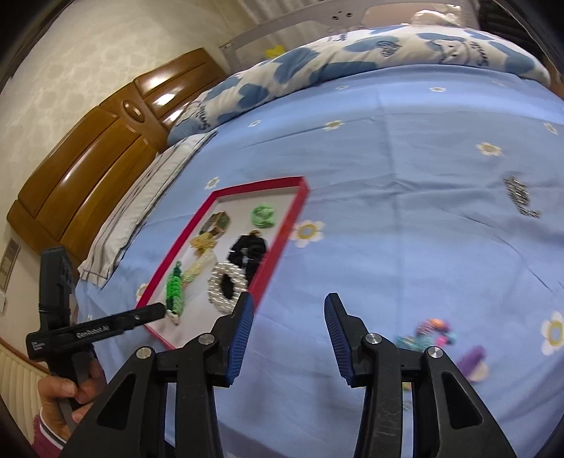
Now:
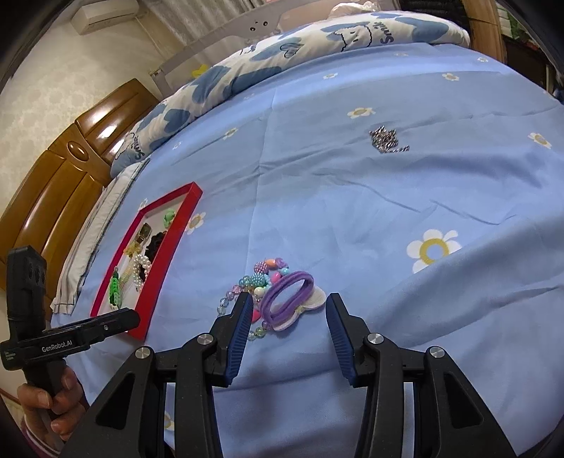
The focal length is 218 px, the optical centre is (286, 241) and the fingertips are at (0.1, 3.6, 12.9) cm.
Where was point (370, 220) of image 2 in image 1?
[520, 290]
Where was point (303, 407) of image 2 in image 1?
out of view
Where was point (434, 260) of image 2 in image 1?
[556, 344]
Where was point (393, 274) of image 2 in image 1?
[531, 350]
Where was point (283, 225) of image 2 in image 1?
[445, 275]
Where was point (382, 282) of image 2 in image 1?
[524, 357]
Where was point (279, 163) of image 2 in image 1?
[420, 186]
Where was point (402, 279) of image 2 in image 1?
[539, 360]
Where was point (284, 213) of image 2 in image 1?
[444, 259]
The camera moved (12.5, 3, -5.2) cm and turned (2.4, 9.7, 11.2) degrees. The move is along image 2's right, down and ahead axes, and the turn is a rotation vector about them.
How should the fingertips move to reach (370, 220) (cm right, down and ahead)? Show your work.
In image 1: (520, 290)
Lens distortion: too large to triangulate
Estimated depth ≈ 19.2 cm
Right of the camera ≈ 7.8 cm
Down from the camera ≈ -2.0 cm
From the fingertips = (right, down, depth) - fingertips = (7.8, -2.0, 19.2) - (0.1, 3.6, 12.9) = (7.7, -5.6, 6.3) cm
Between the fingers? no
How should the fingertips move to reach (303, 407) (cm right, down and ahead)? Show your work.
In image 1: out of view, so can't triangulate
Estimated depth ≈ 11.4 cm
Right of the camera ≈ 1.1 cm
Down from the camera ≈ 11.1 cm
From the fingertips = (right, down, depth) - fingertips = (1.1, 11.1, 11.4) - (0.1, 3.6, 12.9) = (1.0, 7.5, -1.5) cm
Between the fingers? no
